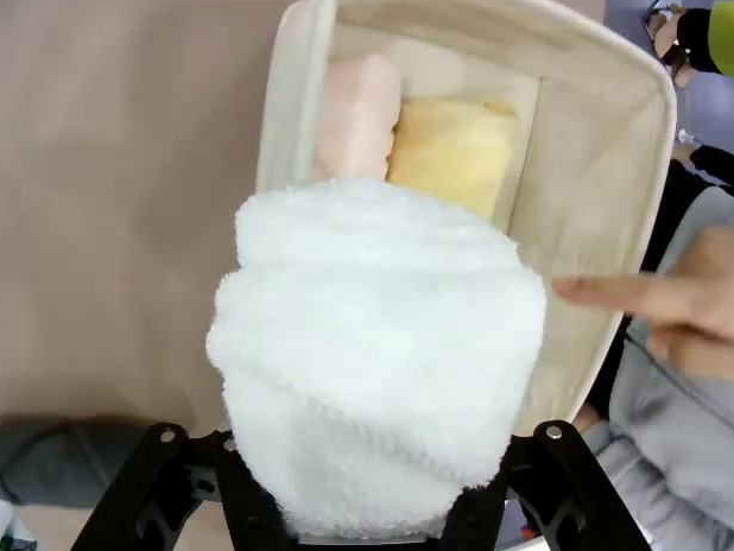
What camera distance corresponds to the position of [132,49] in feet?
0.74

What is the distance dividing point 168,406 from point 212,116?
24.6 cm

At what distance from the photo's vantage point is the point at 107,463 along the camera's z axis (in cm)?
28.5

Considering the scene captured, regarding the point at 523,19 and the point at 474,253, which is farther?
the point at 523,19

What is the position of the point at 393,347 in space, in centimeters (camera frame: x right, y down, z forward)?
(0.5, 1.3, 7.8)

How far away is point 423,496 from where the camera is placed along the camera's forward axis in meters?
0.08

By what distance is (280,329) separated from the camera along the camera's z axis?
0.08 meters

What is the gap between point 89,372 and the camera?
30.5 centimetres

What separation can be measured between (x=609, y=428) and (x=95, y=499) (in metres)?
0.62

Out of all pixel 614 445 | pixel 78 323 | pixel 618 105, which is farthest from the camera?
pixel 614 445

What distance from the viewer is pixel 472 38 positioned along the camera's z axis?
0.25 m

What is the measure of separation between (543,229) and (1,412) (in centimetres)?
51.8

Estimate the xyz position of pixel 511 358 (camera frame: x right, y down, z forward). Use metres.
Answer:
(0.028, 0.016, 0.080)

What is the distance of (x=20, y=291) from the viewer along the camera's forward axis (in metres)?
0.26

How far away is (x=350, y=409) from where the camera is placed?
75 mm

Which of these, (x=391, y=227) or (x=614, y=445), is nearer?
(x=391, y=227)

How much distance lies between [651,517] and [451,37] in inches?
23.84
